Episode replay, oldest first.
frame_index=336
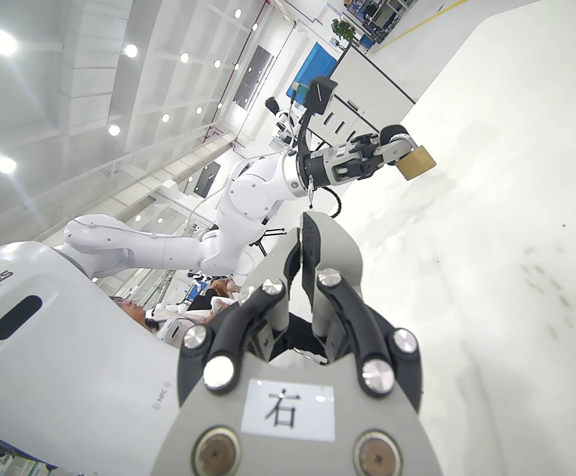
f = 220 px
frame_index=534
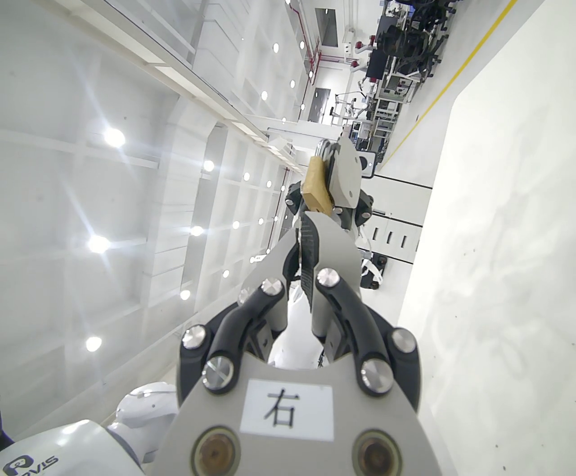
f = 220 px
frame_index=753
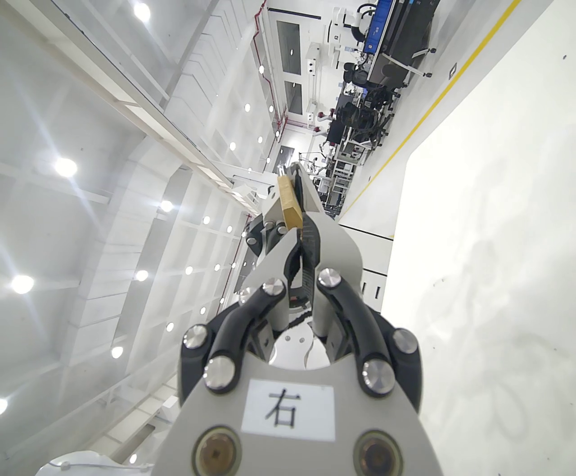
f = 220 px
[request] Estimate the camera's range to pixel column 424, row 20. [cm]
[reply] 226.2 cm
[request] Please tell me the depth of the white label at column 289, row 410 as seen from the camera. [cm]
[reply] 5.0 cm
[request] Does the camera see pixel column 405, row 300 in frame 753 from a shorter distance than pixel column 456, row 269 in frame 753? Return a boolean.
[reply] False
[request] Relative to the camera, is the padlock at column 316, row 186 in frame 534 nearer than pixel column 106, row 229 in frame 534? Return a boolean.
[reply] True
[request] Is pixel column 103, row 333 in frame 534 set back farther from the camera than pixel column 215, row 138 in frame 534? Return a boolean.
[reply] False
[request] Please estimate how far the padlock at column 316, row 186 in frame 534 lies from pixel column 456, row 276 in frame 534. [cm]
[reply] 31.8 cm
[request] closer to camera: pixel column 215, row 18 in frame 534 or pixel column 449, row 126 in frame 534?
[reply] Pixel column 449, row 126 in frame 534
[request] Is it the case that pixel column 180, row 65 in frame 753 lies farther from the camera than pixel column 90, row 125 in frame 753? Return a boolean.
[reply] True
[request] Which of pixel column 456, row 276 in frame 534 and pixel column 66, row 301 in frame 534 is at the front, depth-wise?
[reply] Pixel column 456, row 276 in frame 534
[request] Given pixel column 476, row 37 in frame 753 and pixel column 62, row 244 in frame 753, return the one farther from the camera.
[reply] Pixel column 62, row 244 in frame 753
